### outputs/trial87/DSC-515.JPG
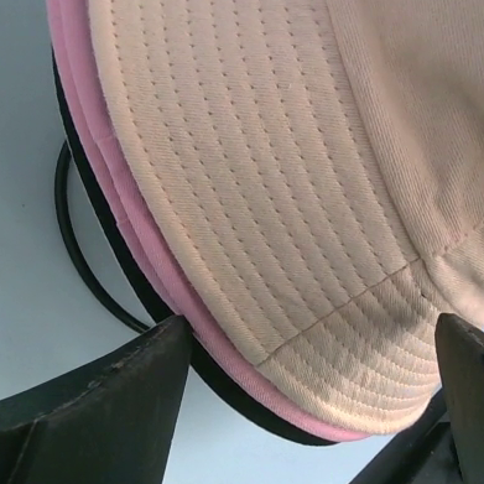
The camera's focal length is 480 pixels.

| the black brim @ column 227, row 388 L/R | Left |
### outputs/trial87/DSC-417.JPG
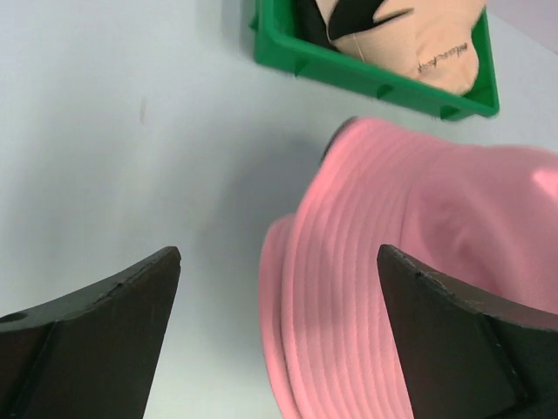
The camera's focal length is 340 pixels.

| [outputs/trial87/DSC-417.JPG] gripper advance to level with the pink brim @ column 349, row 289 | 0.6 cm |
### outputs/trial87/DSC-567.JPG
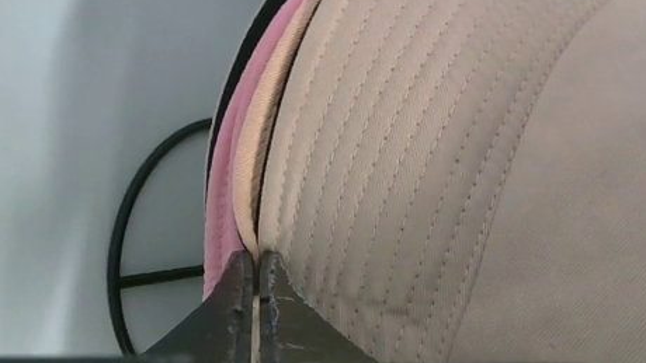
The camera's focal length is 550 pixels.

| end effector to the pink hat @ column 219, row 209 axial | 0.6 cm |
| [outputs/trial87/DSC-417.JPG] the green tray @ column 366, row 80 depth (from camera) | 41.0 cm |
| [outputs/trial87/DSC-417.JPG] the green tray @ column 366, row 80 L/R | Right |
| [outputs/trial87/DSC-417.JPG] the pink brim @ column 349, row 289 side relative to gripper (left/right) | Right |
